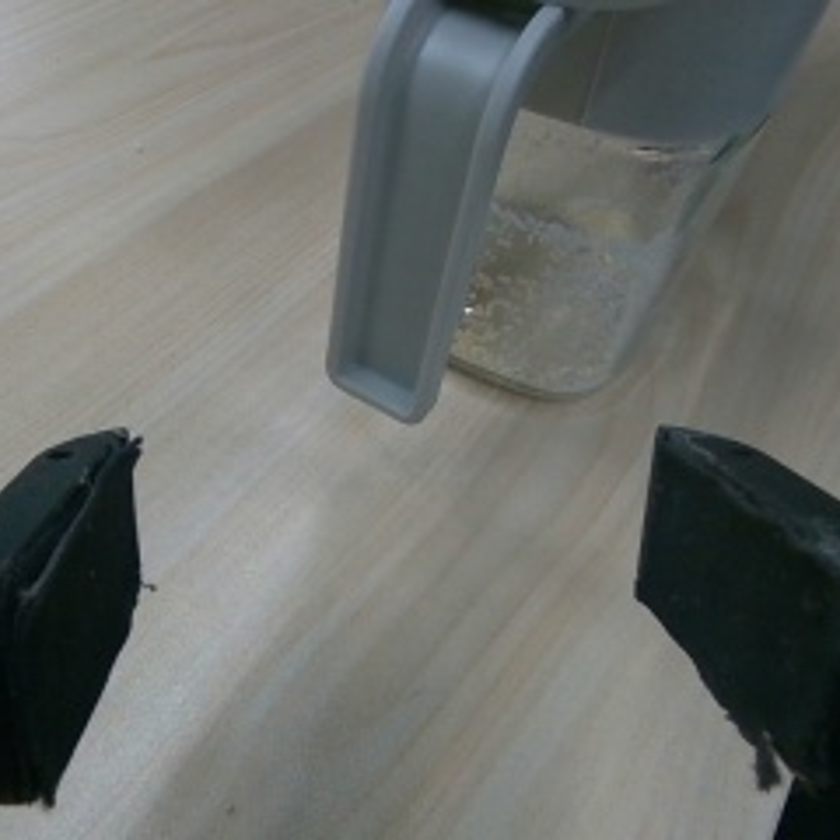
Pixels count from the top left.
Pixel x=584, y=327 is 2.5cm above the table.
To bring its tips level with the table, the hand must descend 4.3cm.
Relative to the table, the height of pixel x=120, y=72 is 0.0cm.
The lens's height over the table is 13.6cm.
